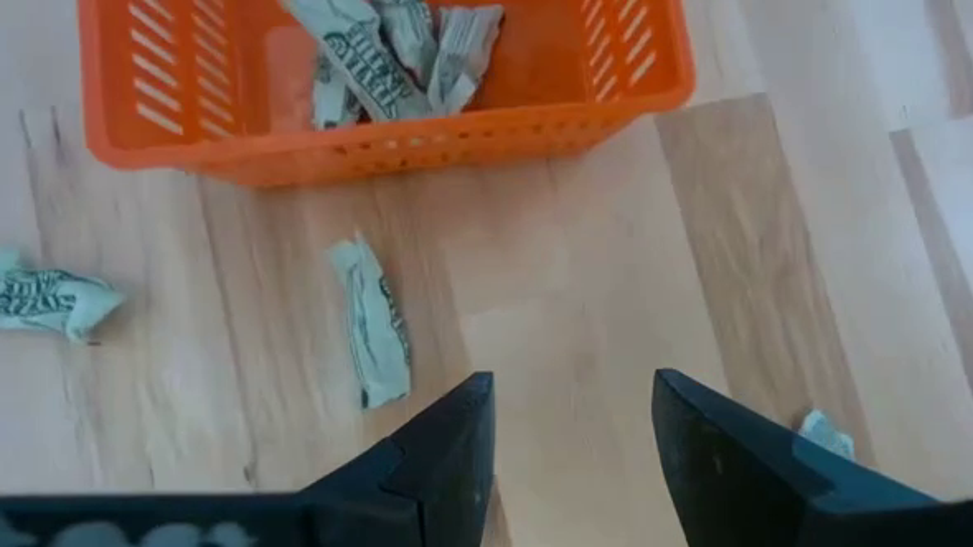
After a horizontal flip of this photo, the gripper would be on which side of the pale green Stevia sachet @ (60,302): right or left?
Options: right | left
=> left
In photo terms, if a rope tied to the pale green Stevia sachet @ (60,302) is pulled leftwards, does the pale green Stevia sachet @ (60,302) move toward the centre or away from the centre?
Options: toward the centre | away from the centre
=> away from the centre
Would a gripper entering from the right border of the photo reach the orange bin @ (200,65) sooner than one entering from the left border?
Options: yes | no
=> no
